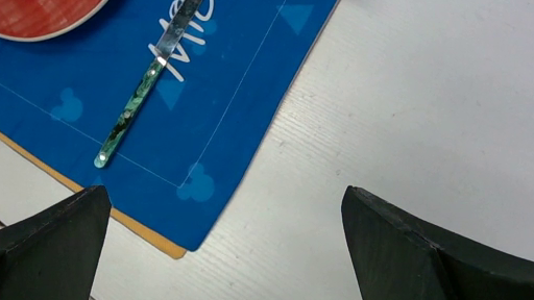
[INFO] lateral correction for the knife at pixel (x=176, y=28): 4.6 centimeters left
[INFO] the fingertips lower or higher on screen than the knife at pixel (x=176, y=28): lower
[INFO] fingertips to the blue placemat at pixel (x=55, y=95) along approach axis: 21.8 centimeters
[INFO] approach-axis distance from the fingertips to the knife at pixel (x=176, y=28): 25.4 centimeters
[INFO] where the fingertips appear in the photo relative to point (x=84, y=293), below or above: above
